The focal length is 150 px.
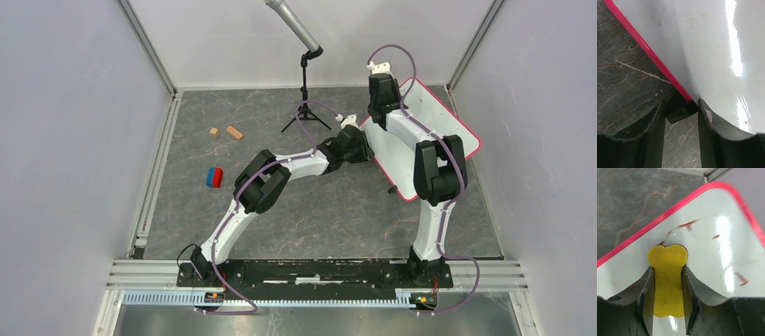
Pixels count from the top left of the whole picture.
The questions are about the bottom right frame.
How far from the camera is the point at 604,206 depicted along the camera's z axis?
0.251m

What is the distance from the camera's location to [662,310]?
0.137 m

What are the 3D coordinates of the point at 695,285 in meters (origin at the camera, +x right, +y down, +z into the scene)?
(0.009, 0.021, 0.097)

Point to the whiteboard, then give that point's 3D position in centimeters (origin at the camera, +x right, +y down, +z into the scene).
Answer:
[719,273], at (3.8, 2.1, 15.5)

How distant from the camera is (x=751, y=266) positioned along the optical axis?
0.155 metres

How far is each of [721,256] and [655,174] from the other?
259 mm

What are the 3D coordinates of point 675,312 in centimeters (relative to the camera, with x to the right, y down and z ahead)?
(-0.5, 5.5, 13.8)

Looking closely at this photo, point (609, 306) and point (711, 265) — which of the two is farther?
point (711, 265)

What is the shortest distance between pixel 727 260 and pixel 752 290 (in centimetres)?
4.1

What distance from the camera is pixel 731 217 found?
0.485 feet

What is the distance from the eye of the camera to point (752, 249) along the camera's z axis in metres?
0.152

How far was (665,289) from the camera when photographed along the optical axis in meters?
0.136

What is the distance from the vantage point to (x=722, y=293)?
0.157 meters

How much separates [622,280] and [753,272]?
0.135 meters

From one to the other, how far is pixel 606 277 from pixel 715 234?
0.119 meters

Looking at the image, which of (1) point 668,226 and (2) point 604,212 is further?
(2) point 604,212

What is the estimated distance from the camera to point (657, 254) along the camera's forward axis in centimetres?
13.3

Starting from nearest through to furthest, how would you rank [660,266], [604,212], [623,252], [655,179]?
[660,266]
[623,252]
[604,212]
[655,179]
